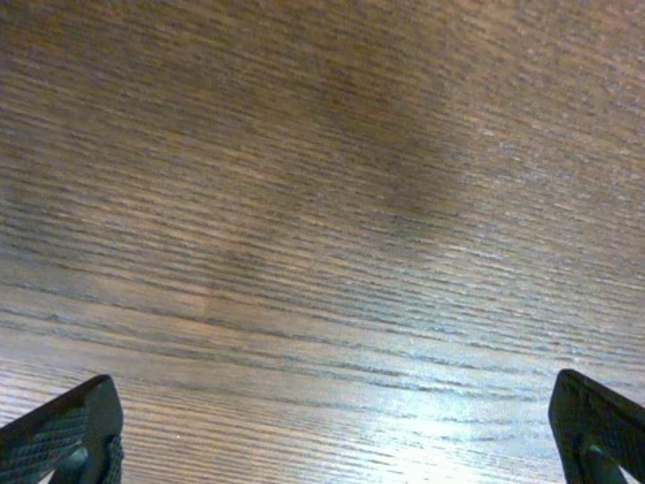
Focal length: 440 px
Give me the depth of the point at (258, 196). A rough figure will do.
Approximately 11 cm.
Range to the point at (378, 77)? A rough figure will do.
Around 11 cm.
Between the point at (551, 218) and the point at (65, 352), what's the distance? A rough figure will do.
14 cm or so.
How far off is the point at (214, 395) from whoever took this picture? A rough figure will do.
Roughly 13 cm.
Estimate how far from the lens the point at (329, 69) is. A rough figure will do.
10 cm from the camera.
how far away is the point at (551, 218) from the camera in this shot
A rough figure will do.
That's 12 cm.
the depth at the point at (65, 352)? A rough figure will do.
Its depth is about 12 cm.
